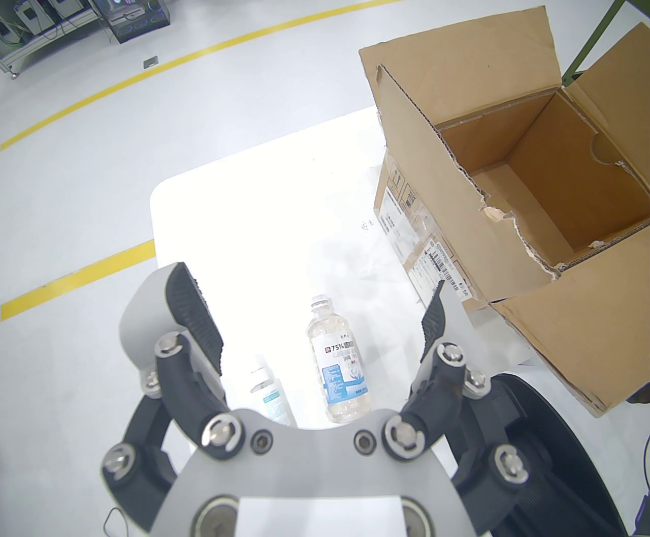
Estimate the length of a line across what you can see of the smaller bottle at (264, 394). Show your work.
True span ≈ 4.3 cm
Opposite edges: (253, 399), (282, 388)
Apparent span = √((282 − 253)² + (399 − 388)²) = 31 px
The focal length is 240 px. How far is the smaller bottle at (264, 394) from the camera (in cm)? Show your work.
Depth = focal length × true span ÷ apparent span = 240 × 4.3 ÷ 31 = 33.3 cm
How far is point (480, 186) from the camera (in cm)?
46.0
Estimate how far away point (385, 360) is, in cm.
38.8
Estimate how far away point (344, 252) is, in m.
0.451
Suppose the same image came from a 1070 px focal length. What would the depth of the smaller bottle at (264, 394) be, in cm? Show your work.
Depth = focal length × true span ÷ apparent span = 1070 × 4.3 ÷ 31 = 148.4 cm
